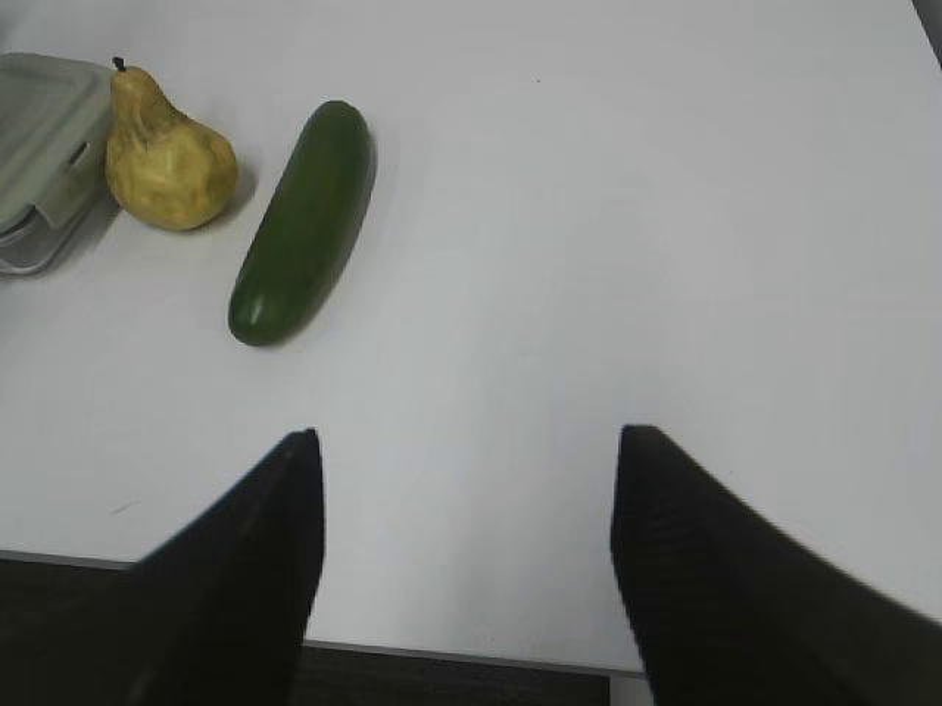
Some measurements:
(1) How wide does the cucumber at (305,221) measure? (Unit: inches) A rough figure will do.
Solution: Around 2 in, I'd say.
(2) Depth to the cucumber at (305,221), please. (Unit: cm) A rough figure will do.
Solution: Roughly 41 cm.
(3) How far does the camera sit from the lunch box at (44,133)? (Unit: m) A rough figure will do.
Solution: It's about 0.41 m away.
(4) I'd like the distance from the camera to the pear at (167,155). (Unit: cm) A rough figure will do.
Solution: Maybe 41 cm.
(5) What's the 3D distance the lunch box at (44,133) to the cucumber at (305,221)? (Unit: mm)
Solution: It comes to 155 mm.
